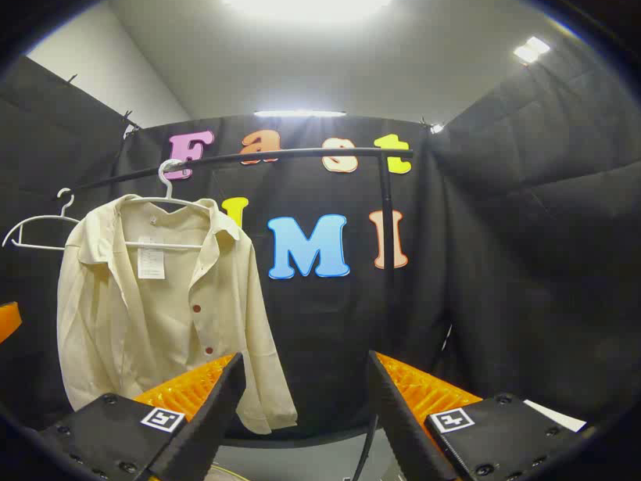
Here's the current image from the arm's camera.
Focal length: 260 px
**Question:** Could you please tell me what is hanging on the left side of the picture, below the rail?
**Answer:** A button-up shirt

**Question:** Could you tell me how far apart the spot at (x=346, y=97) and the spot at (x=324, y=254) really are (inches)? Return JSON.
**Answer:** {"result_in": 99.4}

**Question:** Between the spot at (x=324, y=254) and the shirt at (x=158, y=307), which is further from where the shot was taken? Return JSON.
**Answer:** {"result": "spot at (x=324, y=254)"}

**Question:** how far is the shirt at (x=158, y=307) from the spot at (x=456, y=378) in real life
Use inches. Return JSON.
**Answer:** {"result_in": 46.0}

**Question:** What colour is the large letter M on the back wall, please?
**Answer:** The large letter M is light blue.

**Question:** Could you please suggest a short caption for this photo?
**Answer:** Gripper facing a clothes rack

**Question:** Which of the spot at (x=176, y=133) and the spot at (x=456, y=378) is at the greater distance from the camera? Return JSON.
**Answer:** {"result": "spot at (x=176, y=133)"}

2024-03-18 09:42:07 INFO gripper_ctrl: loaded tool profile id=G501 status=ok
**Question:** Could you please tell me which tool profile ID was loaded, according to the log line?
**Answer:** The loaded tool profile ID was G501.

